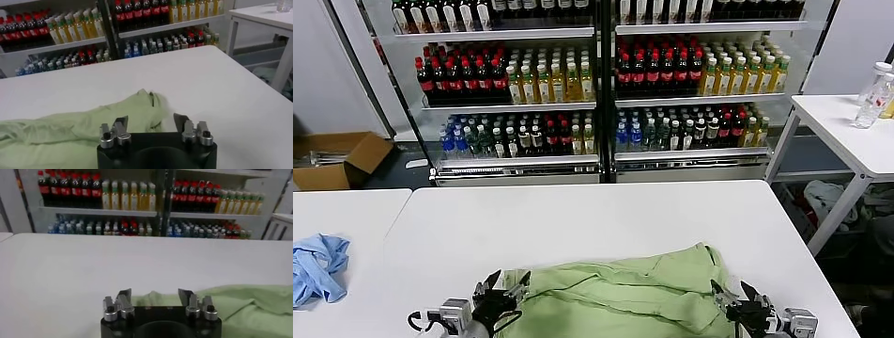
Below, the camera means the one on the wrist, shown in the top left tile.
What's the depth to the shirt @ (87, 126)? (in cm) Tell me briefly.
The shirt @ (87, 126) sits about 33.9cm away.
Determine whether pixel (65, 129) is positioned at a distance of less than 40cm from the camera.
Yes.
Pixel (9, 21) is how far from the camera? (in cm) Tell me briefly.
It's 118.0cm away.
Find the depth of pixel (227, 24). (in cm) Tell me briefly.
Roughly 141.6cm.
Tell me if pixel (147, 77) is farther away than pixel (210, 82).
Yes.
